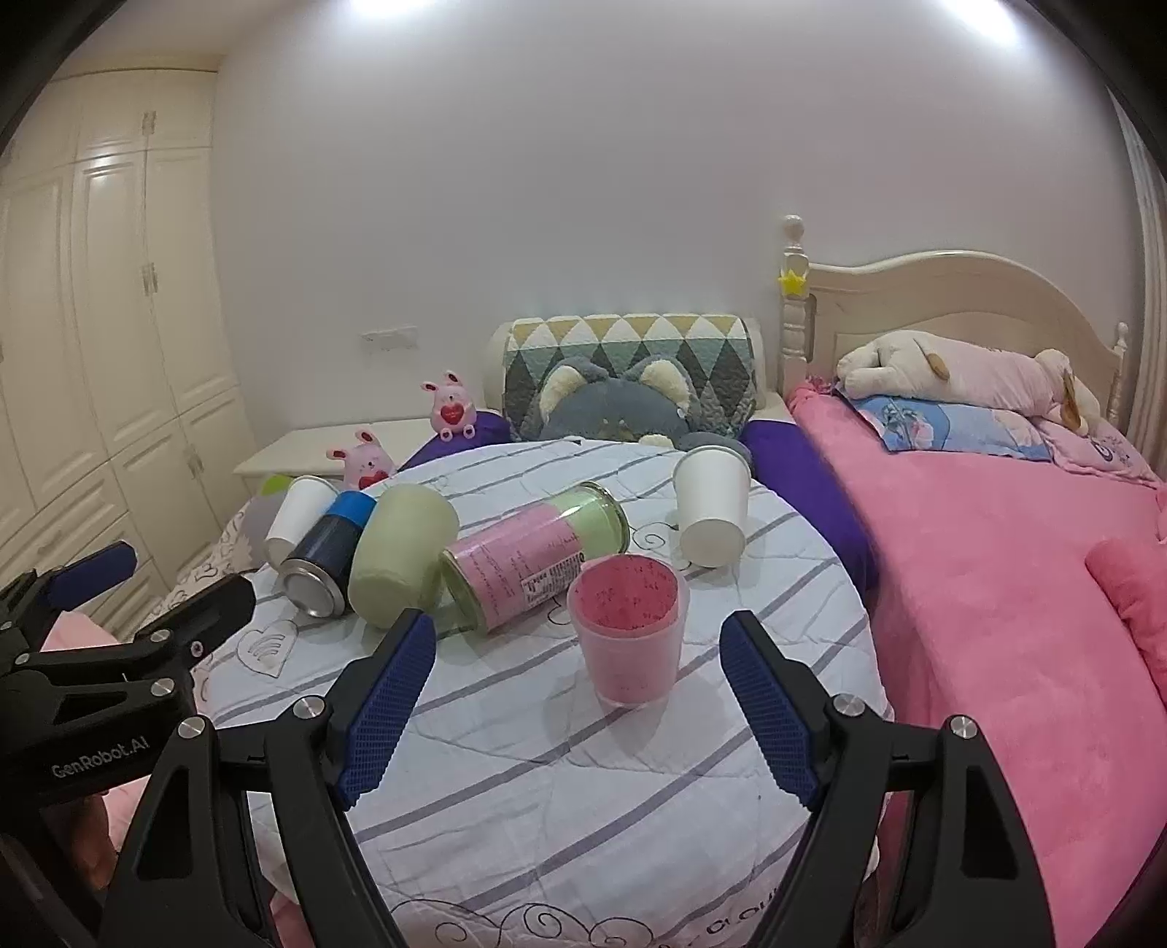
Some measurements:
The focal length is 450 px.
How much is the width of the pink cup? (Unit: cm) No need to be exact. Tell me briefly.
Best guess: 6 cm.
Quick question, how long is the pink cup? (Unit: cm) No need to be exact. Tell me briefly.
around 9 cm
